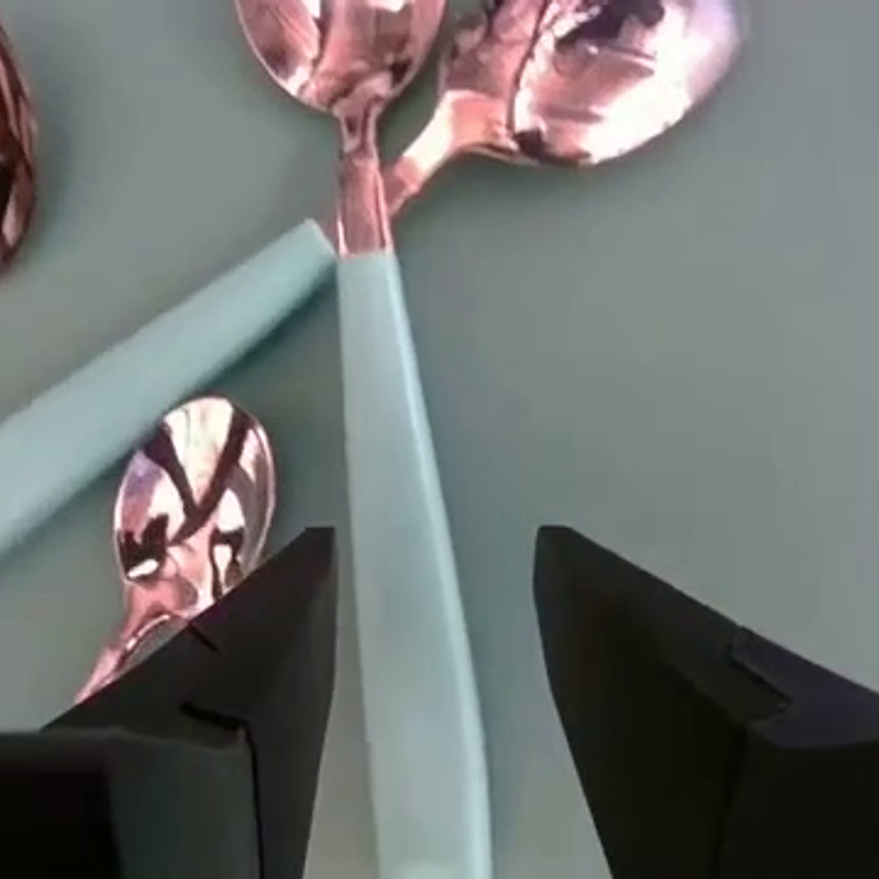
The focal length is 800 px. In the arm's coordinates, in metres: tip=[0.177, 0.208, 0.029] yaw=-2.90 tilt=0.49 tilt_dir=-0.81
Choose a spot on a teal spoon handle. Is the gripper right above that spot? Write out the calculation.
Teal spoon handle: at (396, 489)
Where the gripper would land: (484, 555)
Gap right in the image ≈ -0.014 m
Gap up in the image ≈ 0.012 m
Image right, in the arm's axes = (cos(yaw), sin(yaw)) = (cos(-2.90), sin(-2.90)) = (-0.971, -0.239)
Image up, in the arm's axes = (-sin(yaw), cos(yaw)) = (0.239, -0.971)
Move = gap right × image right + gap up × image up = -0.014 × (-0.971, -0.239) + 0.012 × (0.239, -0.971) = (0.016, -0.008) m
Goal = tip + move = (0.177, 0.208) + (0.016, -0.008) = (0.193, 0.200) m
Distance to move = √(0.016² + (-0.008)²) = 0.018 m
Lined up (within 0.02 m)? 0.018 < 0.02, so yes
